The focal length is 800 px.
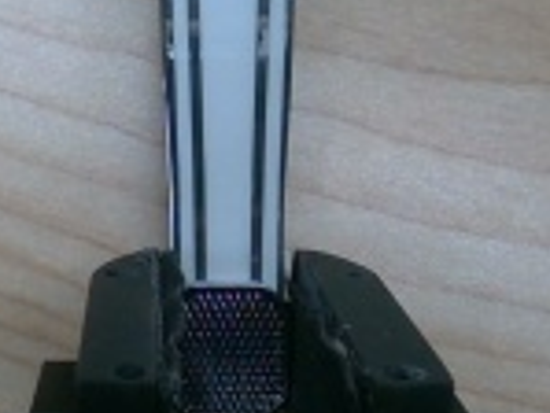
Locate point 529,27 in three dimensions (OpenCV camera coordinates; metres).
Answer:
(0.035, -0.025, 0.121)

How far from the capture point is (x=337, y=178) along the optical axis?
0.115 metres

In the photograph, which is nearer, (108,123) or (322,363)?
(322,363)

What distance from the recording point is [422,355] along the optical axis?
0.077m

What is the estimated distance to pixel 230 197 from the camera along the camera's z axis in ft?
0.290

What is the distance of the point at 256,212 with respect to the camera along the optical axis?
89 mm

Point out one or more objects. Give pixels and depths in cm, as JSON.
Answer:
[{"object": "striped keychain strap", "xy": [223, 57], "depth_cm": 8.6}]

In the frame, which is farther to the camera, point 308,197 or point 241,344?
point 308,197

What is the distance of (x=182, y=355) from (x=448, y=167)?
0.050 meters

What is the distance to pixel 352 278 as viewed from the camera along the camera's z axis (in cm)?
9.0

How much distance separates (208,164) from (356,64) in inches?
1.48

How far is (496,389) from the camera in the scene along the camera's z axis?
0.114 meters

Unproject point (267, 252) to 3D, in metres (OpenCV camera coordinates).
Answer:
(-0.001, 0.005, 0.090)

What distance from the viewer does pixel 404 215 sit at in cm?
11.5

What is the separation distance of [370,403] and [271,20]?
0.135 ft

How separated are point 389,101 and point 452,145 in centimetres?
1.1

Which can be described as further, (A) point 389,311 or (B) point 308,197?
(B) point 308,197

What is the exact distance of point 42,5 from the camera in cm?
11.2
